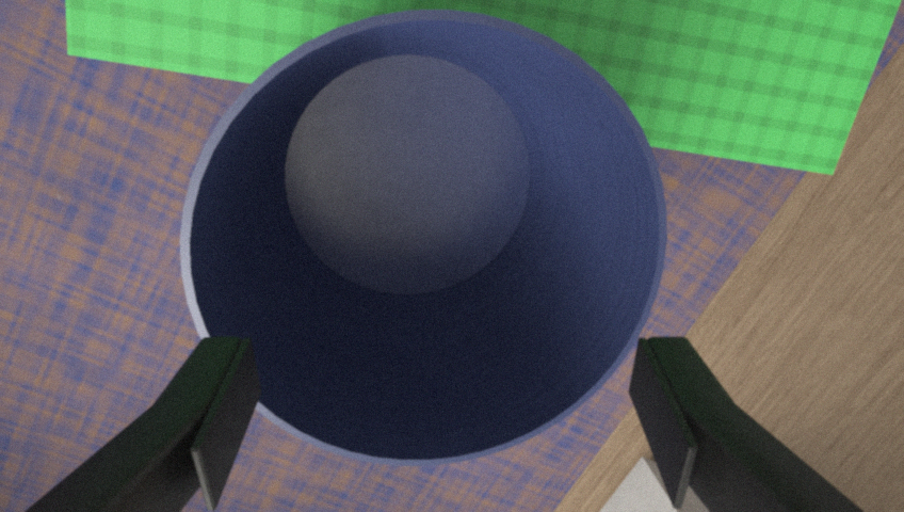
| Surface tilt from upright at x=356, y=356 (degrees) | 7 |
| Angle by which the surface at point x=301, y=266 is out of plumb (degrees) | 16 |
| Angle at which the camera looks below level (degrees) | 67 |
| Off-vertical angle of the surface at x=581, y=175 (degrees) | 9 |
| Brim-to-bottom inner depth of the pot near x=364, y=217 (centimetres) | 11.0 |
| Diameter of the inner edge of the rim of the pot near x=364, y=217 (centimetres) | 15.0 |
